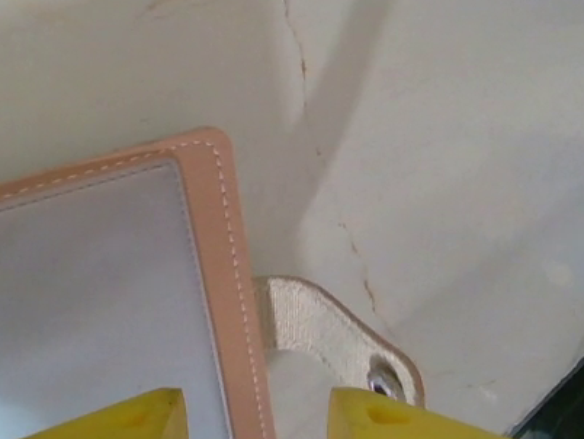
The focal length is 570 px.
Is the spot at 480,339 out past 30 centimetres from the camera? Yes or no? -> no
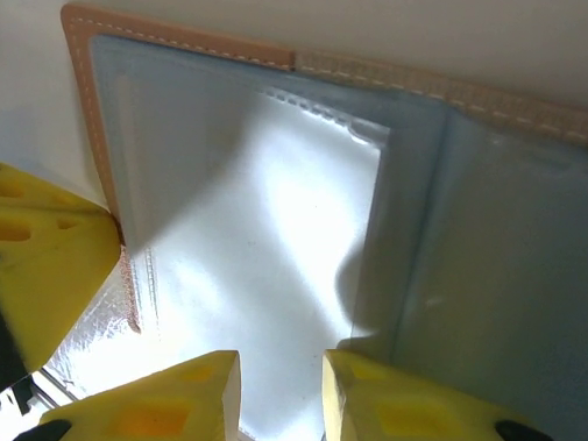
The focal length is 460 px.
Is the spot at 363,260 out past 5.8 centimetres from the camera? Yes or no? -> yes
